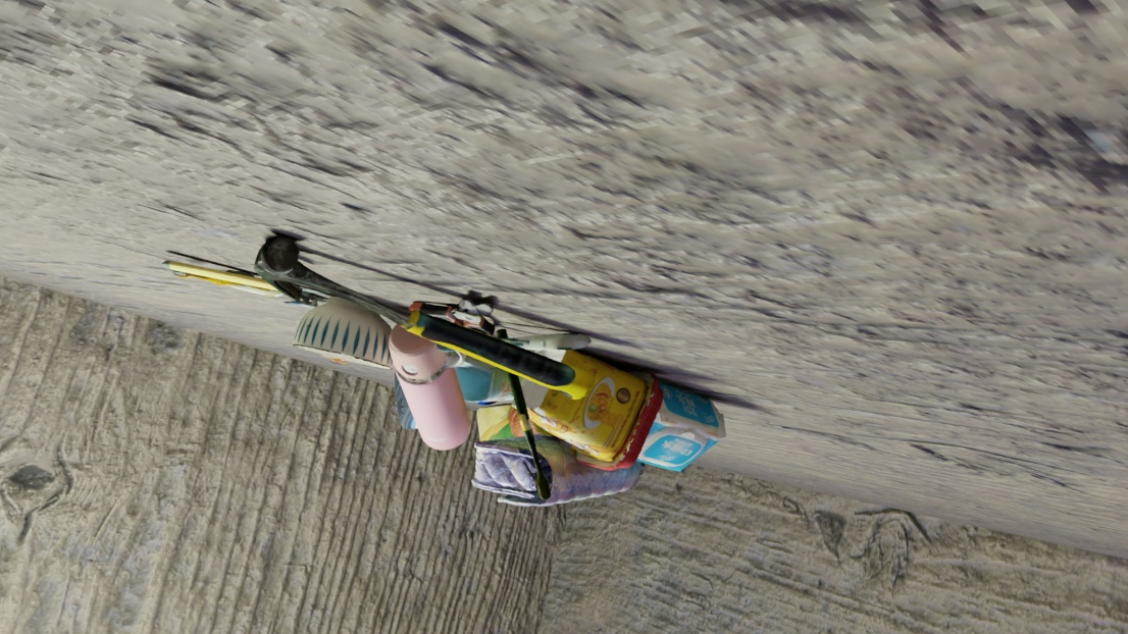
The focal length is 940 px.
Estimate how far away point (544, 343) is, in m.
0.914
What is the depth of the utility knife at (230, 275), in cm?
105.9
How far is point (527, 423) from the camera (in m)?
0.970
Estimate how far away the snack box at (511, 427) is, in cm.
132.9
